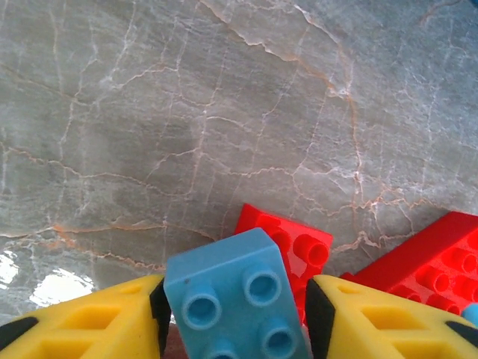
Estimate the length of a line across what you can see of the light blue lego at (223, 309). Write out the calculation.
Real size ≈ 3.1 cm
Edges: (177, 323), (290, 290)
Apparent size = √((290 − 177)² + (323 − 290)²) = 118 px
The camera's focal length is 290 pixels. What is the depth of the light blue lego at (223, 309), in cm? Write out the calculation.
Depth = focal length × real size ÷ apparent size = 290 × 3.1 ÷ 118 = 7.6 cm
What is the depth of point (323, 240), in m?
0.110
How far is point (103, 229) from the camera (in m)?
0.106
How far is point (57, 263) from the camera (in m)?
0.103
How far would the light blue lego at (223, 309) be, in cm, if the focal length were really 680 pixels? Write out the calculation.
Depth = focal length × real size ÷ apparent size = 680 × 3.1 ÷ 118 = 17.9 cm
